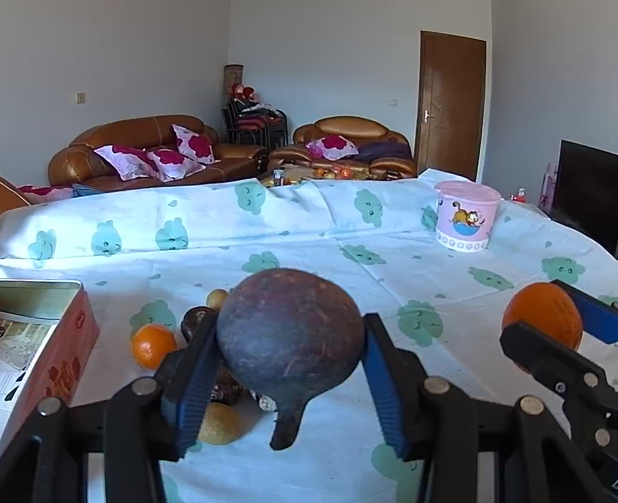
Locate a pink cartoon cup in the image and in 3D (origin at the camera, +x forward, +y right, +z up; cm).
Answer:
(465, 215), at (42.7, 21.7, 4.7)

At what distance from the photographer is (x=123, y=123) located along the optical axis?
7.784ft

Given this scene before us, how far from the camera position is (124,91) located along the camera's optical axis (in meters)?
2.485

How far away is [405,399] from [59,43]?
9.710 ft

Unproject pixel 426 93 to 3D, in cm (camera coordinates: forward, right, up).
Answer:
(374.1, 152.5, 197.6)

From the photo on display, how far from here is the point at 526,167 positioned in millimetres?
2848

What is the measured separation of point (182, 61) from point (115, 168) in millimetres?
1993

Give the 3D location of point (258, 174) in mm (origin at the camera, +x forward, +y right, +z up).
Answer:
(3299, -512, 771)

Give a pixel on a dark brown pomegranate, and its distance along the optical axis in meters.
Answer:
(292, 336), 0.092 meters

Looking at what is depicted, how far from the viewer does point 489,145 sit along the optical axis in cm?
368.4

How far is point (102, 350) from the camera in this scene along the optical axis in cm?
22.7

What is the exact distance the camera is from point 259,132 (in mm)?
3745

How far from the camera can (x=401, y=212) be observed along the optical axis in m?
0.512

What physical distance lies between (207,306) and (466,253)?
1.179 feet

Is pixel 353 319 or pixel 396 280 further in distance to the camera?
pixel 396 280

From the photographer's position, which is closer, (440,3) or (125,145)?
(125,145)

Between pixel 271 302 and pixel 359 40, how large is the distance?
177.22 inches

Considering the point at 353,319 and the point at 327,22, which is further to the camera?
the point at 327,22

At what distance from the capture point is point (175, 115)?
3.042m
